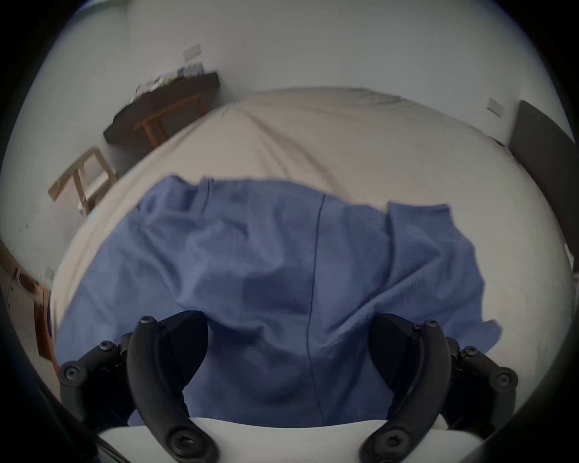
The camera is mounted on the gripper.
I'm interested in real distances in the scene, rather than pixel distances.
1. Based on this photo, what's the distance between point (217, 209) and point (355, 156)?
Approx. 0.201m
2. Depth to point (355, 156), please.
Approx. 0.225m
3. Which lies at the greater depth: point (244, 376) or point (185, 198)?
Point (185, 198)
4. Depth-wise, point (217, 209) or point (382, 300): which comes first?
Point (382, 300)
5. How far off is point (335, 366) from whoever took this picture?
Approx. 0.079m
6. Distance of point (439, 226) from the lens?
Approx. 0.128m
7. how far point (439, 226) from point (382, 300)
Approx. 0.106m
